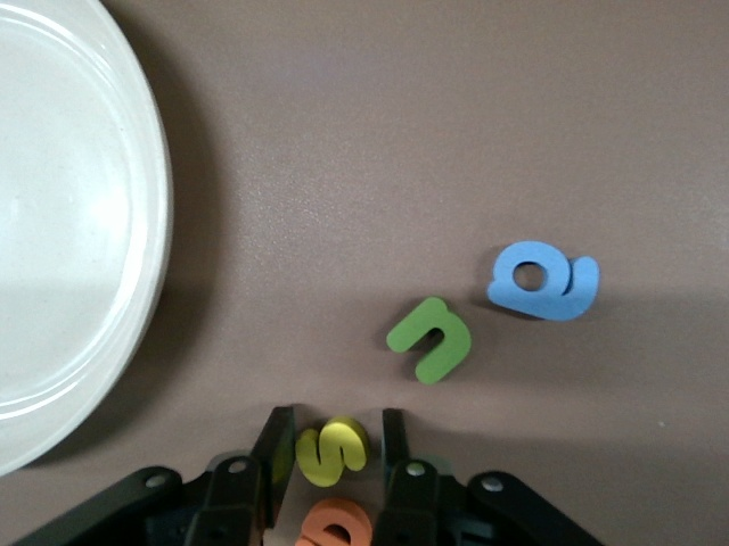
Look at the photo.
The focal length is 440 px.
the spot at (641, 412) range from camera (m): 0.15
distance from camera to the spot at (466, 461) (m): 0.15
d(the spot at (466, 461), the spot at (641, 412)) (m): 0.06
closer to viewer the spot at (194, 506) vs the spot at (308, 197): spot at (194, 506)
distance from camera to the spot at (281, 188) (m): 0.16
